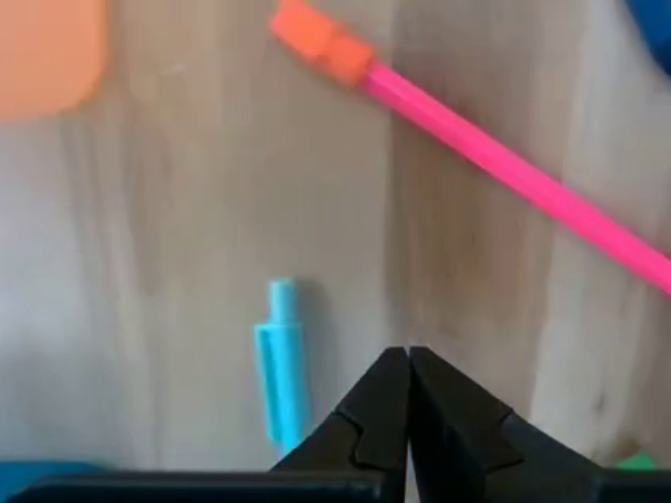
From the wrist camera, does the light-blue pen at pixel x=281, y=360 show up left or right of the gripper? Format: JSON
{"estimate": "left"}
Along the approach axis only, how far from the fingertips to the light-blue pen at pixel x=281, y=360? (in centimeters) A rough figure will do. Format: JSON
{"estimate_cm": 3}
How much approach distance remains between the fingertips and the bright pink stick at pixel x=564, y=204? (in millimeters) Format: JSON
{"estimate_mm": 26}
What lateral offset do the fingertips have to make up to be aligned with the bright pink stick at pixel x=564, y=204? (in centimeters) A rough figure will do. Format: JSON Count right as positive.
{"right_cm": 4}
